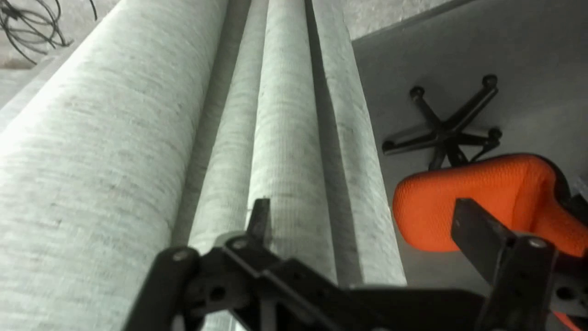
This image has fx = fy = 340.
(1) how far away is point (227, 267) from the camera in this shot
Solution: 4.4in
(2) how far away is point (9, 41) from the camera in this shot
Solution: 52.4in
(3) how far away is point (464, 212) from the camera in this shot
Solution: 5.9in
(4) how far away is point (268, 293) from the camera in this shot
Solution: 3.7in
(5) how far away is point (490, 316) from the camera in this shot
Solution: 2.9in
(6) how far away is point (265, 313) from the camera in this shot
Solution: 3.8in
